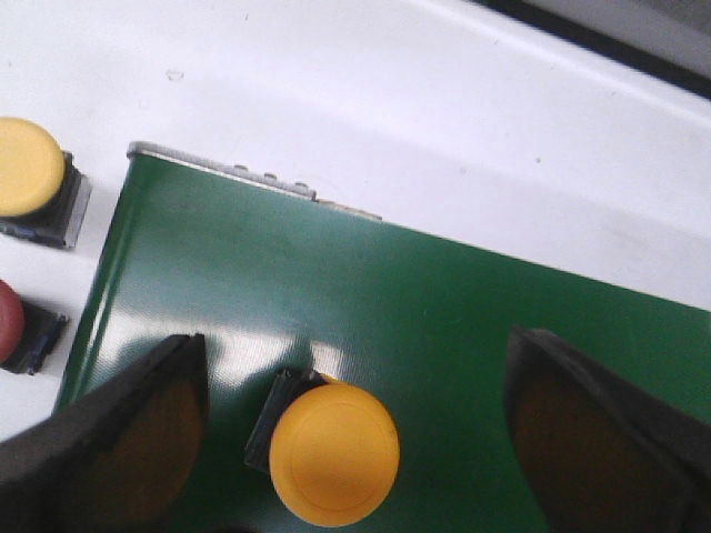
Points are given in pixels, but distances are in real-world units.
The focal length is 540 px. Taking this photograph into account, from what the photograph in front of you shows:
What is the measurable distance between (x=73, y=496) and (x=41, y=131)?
0.186 metres

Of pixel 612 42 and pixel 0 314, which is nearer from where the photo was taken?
pixel 0 314

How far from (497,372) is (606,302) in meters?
0.070

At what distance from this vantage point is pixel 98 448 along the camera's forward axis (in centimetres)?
7.3

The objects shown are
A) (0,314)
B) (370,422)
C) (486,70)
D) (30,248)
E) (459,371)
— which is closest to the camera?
(370,422)

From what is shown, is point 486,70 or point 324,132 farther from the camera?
point 486,70

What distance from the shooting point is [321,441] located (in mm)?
161

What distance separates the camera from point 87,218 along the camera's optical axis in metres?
0.279

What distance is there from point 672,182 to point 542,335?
34.3cm

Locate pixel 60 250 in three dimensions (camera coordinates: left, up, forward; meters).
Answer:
(0.147, -0.004, 0.272)

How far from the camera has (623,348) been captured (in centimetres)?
27.2

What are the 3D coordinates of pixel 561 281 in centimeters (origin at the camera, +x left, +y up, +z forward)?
(-10.1, -1.9, 26.9)

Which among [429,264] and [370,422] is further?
[429,264]

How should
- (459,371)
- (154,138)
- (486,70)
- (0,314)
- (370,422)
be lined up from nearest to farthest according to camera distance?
(370,422), (0,314), (459,371), (154,138), (486,70)

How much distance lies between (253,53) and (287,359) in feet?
0.613

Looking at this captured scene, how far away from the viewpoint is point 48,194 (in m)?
0.210

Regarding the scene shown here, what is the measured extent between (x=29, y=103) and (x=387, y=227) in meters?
0.196

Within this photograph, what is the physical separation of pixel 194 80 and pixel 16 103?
0.090 meters

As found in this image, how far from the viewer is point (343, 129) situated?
1.077 feet

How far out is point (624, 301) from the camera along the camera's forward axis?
0.277 metres

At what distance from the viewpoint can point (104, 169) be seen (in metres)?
0.286

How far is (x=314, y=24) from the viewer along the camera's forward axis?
335 millimetres

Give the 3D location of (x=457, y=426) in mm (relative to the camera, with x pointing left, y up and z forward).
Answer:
(-45, -82, 242)
